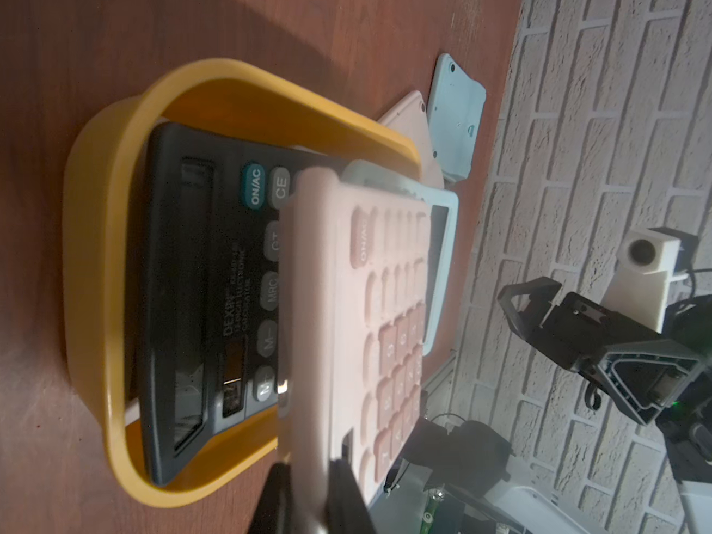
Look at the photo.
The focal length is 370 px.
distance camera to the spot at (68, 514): 16.4 cm.
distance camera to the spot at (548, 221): 78.5 cm.
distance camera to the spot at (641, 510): 75.2 cm.
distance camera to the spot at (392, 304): 12.9 cm.
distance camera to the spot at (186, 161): 11.8 cm.
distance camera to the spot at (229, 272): 14.3 cm.
